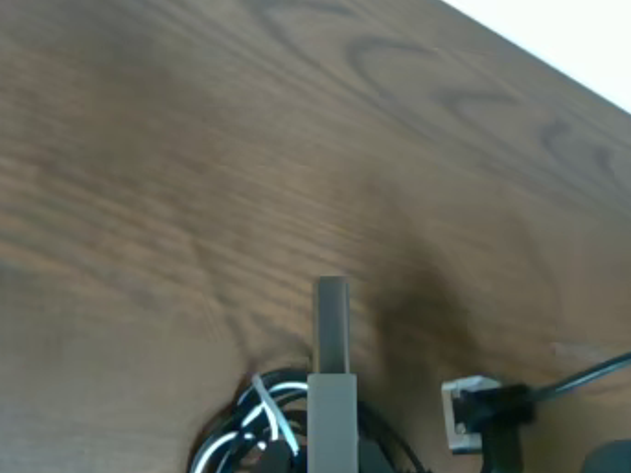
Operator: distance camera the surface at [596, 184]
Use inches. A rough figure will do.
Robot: Roughly 26 in.
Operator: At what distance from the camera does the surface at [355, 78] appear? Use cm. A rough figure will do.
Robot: 50 cm from the camera.
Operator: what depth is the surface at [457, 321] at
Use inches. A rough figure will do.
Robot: It's 20 in away.
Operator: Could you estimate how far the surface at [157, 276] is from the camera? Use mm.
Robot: Somewhere near 381 mm.
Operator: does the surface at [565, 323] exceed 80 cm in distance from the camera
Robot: no
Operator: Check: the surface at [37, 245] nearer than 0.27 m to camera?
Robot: no
